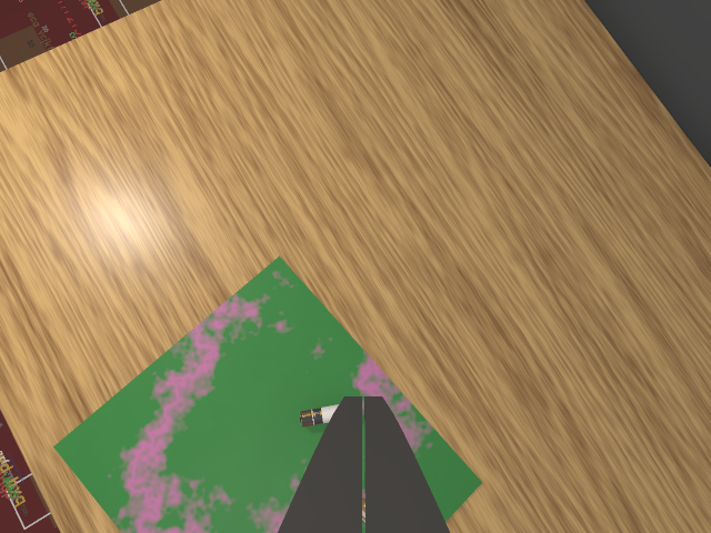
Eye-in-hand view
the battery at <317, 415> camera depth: 41cm
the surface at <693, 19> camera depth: 45cm
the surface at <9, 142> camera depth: 46cm
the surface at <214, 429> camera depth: 42cm
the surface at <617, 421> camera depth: 45cm
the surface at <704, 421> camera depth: 46cm
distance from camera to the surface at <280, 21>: 50cm
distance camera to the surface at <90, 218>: 45cm
